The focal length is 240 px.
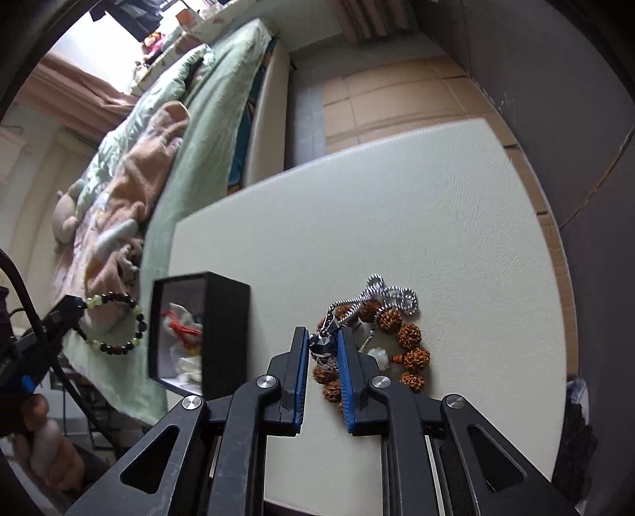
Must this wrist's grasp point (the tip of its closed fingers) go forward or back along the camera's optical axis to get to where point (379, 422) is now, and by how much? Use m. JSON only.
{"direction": "back", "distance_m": 0.065}

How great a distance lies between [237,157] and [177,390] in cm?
55.5

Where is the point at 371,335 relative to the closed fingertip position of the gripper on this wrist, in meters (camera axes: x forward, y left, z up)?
(0.046, -0.036, -0.010)

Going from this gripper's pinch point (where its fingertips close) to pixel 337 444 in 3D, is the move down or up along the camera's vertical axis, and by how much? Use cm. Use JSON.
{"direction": "down", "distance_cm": 10.4}

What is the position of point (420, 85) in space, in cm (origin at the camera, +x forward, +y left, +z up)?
(72.7, -41.3, 77.8)

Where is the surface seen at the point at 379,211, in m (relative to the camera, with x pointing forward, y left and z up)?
(0.201, -0.050, 0.053)

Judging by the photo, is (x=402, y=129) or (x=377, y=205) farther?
(x=402, y=129)

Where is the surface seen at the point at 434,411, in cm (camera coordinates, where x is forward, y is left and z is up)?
(6.5, -3.8, -4.6)

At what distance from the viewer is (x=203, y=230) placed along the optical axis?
0.30 metres

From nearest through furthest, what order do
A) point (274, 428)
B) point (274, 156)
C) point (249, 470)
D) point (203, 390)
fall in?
point (249, 470) < point (274, 428) < point (203, 390) < point (274, 156)

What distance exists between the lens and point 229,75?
518mm

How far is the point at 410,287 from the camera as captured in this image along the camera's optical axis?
17.5 cm

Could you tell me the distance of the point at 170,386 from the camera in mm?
189

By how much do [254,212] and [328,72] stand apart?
1252 mm

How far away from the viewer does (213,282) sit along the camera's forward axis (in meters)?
0.20

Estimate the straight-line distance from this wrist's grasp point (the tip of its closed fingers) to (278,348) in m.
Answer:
0.10

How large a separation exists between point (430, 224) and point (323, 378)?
5.78 inches

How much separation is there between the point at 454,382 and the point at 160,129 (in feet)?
2.40

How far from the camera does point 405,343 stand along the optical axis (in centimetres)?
15.7

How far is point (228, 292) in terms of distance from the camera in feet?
0.71

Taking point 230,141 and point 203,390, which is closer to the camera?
point 203,390

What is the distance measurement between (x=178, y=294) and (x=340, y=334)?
8.42 inches

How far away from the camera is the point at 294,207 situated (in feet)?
0.80

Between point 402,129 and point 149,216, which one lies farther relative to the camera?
point 402,129

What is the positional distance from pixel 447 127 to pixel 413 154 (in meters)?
0.05

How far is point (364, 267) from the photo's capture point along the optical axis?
0.20 metres

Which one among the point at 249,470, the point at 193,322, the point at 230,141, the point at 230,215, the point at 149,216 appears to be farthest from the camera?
the point at 230,141
